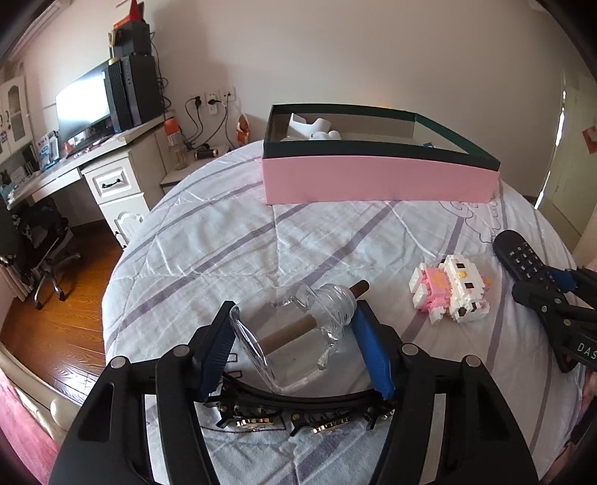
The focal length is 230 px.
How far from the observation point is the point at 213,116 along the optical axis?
3.535 feet

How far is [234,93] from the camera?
1013 mm

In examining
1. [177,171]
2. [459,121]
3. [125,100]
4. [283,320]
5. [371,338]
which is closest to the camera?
[371,338]

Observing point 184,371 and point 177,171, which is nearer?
point 184,371

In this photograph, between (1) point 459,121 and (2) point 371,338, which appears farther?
(1) point 459,121

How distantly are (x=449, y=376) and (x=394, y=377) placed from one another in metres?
0.022

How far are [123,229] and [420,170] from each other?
3.834ft

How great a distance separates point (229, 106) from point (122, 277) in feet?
4.022

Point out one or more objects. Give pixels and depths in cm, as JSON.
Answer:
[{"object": "smooth matt pink box", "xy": [373, 179], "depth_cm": 19.5}]

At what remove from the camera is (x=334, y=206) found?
201 millimetres

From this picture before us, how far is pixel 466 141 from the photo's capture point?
9.09 inches

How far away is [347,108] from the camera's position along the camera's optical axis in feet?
1.138

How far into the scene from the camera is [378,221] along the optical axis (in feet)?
0.601

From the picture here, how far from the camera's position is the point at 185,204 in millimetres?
211

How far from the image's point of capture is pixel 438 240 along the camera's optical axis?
0.537 ft

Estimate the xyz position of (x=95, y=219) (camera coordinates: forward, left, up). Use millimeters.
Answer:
(1405, 1673, 222)

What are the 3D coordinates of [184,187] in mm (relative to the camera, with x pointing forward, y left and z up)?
(244, 129, 69)

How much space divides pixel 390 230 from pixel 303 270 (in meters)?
0.082
